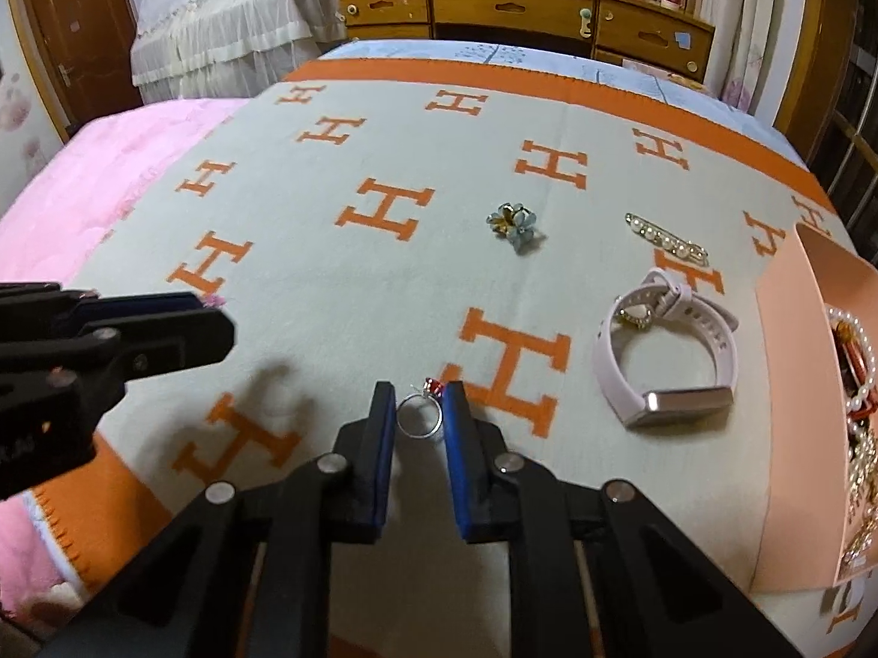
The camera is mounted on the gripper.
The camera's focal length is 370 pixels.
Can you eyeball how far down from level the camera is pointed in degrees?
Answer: 59
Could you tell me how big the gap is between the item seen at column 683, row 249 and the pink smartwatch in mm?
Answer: 43
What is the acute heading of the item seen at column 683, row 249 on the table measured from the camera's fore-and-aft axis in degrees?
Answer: 52
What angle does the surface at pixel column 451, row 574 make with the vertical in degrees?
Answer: 90
